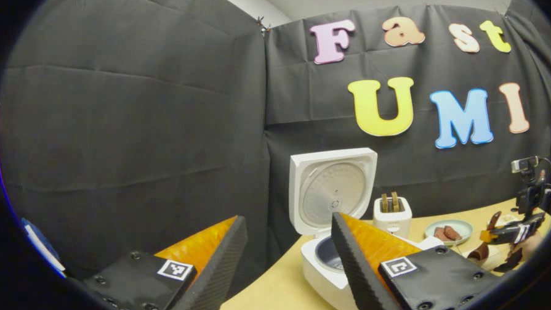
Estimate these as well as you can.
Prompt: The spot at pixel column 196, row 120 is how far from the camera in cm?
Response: 79.3 cm

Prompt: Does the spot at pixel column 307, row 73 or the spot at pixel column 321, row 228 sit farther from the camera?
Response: the spot at pixel column 307, row 73

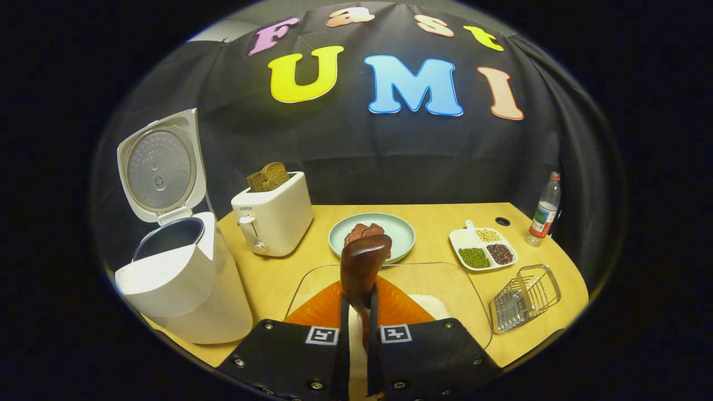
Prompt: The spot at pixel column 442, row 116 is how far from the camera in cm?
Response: 51.8 cm

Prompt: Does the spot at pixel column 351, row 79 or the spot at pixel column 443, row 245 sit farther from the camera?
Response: the spot at pixel column 351, row 79

